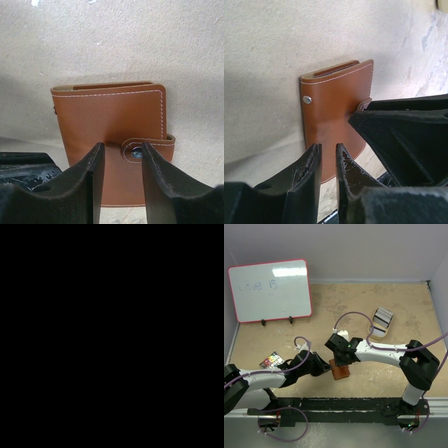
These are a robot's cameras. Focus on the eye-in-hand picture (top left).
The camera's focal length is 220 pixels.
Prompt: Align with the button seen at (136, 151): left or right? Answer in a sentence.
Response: With the gripper as reference, the button seen at (136, 151) sits to the right.

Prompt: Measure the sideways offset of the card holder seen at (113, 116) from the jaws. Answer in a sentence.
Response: The arm's lateral step to align the jaws with the card holder seen at (113, 116) is 0.6cm left.

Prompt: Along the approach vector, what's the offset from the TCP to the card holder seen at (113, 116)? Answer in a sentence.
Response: Ignoring sideways offset, the card holder seen at (113, 116) is ahead of the fingertips along the gripper's axis by 2.1cm.

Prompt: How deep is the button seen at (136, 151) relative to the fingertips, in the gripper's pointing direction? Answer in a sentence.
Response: In the gripper's forward direction, the gap from the tips to the button seen at (136, 151) measures 0.6cm.

